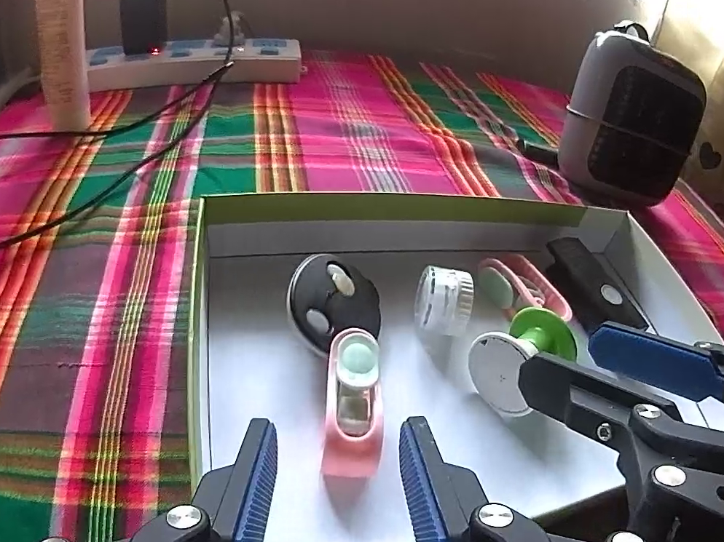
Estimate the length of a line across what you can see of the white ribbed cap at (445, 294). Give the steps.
Physical span ≈ 2.7 cm
Edges: (439, 335), (449, 268)
Span in pixels = √((449 − 439)² + (335 − 268)²) = 68 px
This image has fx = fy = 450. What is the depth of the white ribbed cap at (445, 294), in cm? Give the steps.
Depth = focal length × physical span ÷ span in pixels = 450 × 2.7 ÷ 68 = 17.9 cm
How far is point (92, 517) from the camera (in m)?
0.121
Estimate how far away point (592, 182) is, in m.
0.295
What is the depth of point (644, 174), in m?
0.281
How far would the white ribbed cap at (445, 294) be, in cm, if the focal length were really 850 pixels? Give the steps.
Depth = focal length × physical span ÷ span in pixels = 850 × 2.7 ÷ 68 = 33.8 cm
